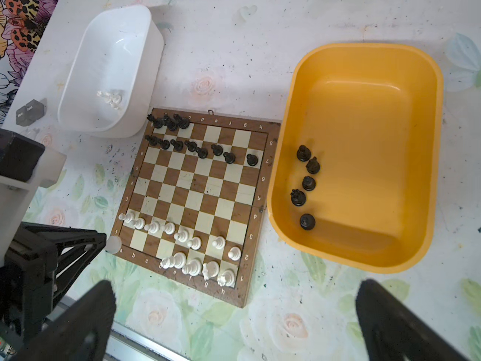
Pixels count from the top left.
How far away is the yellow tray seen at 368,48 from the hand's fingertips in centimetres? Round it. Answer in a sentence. The yellow tray seen at 368,48 is 32 cm away.
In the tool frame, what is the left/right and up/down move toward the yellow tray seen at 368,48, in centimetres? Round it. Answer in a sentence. It's 17 cm to the right and 5 cm up in the gripper's frame.
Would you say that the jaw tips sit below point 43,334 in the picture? No.
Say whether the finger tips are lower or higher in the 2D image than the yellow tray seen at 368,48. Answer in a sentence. The finger tips are lower in the 2D image.
